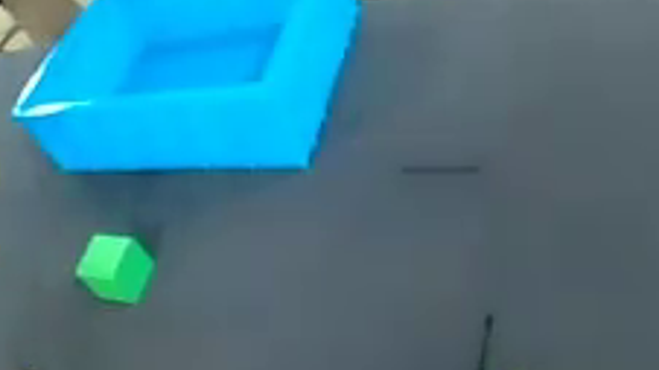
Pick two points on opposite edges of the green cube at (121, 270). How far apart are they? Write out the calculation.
Real size ≈ 4.7 cm
Edges: (83, 251), (151, 285)
Apparent size = √((151 - 83)² + (285 - 251)²) = 76 px
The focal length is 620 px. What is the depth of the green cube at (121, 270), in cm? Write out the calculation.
Depth = focal length × real size / apparent size = 620 × 4.7 / 76 = 38.3 cm
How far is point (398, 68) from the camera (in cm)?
41.8
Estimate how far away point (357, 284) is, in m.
0.317
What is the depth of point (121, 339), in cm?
35.2
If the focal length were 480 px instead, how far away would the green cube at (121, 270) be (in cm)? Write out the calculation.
Depth = focal length × real size / apparent size = 480 × 4.7 / 76 = 29.7 cm
